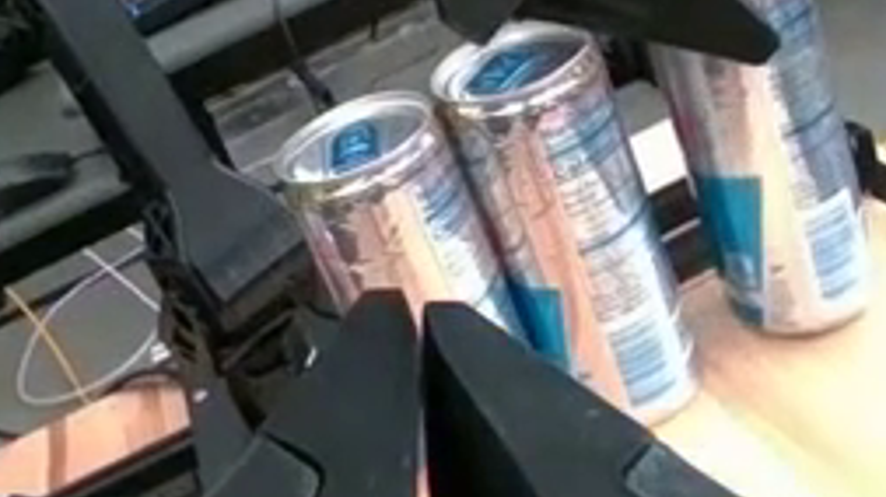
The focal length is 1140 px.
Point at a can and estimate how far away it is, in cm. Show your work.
Pixel: (751, 110)
Endpoints: (684, 147), (833, 110)
Span in pixels = √((833 − 684)² + (147 − 110)²) = 154 px
True span ≈ 4.7 cm
Distance = focal length × true span ÷ span in pixels = 1140 × 4.7 ÷ 154 = 34.8 cm
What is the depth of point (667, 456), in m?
0.072
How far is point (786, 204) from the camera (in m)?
0.366
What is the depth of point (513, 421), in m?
0.078
